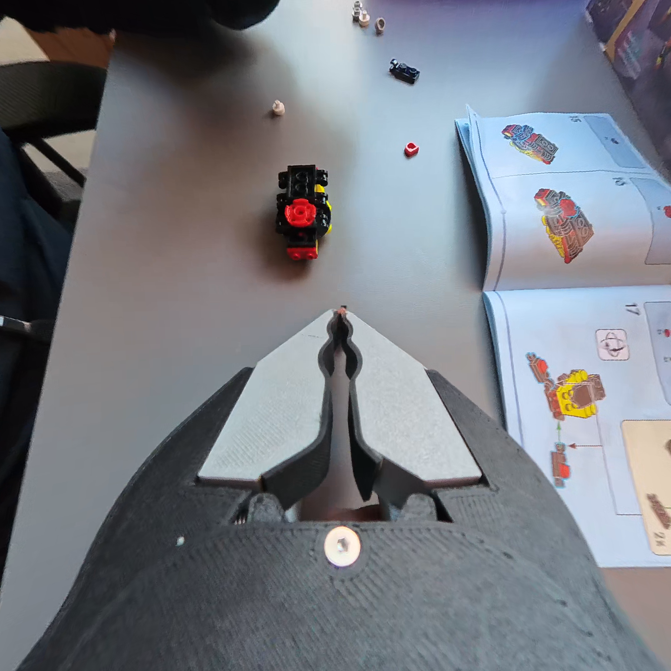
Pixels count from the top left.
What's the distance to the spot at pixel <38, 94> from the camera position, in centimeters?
Looking through the camera, the spot at pixel <38, 94> is about 30.0 centimeters away.
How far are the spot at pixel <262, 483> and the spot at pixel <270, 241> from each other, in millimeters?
The real-world distance between the spot at pixel <262, 483> and the spot at pixel <270, 241> is approximately 154 millimeters.
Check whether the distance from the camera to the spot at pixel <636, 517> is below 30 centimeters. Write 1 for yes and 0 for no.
1
